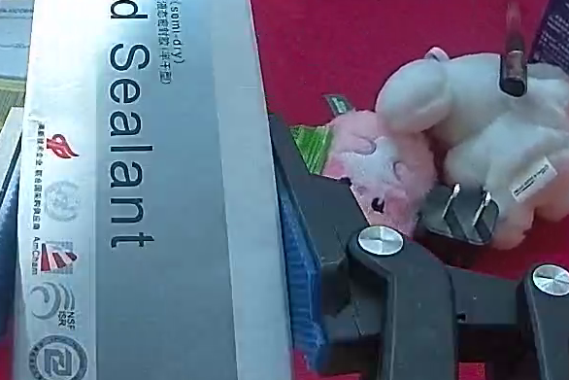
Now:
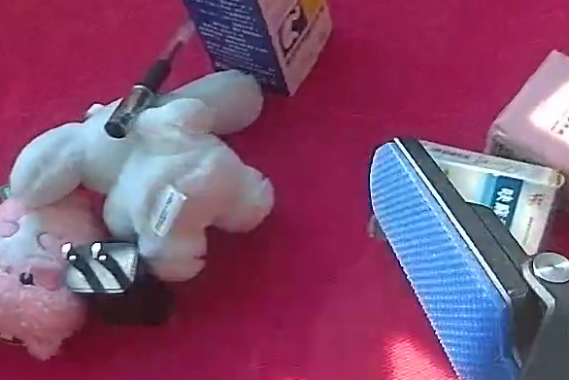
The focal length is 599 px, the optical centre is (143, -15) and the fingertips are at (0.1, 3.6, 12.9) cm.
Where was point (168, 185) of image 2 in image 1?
[544, 156]
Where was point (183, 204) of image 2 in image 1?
[551, 178]
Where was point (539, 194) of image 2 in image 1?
out of view
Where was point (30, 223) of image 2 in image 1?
[387, 146]
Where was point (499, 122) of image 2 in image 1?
out of view
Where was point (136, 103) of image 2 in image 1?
[521, 68]
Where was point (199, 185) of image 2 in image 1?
[565, 165]
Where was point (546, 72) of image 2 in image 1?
out of view
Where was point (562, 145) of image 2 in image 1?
out of view
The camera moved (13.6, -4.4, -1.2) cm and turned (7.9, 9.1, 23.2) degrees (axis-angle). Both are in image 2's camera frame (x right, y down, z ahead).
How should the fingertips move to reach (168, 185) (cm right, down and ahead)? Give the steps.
In image 1: (544, 156)
Lens distortion: too large to triangulate
Estimated depth ≈ 22.0 cm
Right of the camera ≈ 1.0 cm
Down from the camera ≈ 7.6 cm
From the fingertips = (right, down, depth) − fingertips = (1.0, 7.6, 22.0) − (0.1, 3.6, 12.9) = (0.9, 4.0, 9.1) cm
Is that point where the fingertips would close? no
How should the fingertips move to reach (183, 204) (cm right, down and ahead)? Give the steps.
In image 1: (551, 178)
Lens distortion: too large to triangulate
Estimated depth ≈ 21.4 cm
Right of the camera ≈ 1.5 cm
Down from the camera ≈ 8.2 cm
From the fingertips = (right, down, depth) − fingertips = (1.5, 8.2, 21.4) − (0.1, 3.6, 12.9) = (1.4, 4.6, 8.5) cm
Is that point where the fingertips would close? no
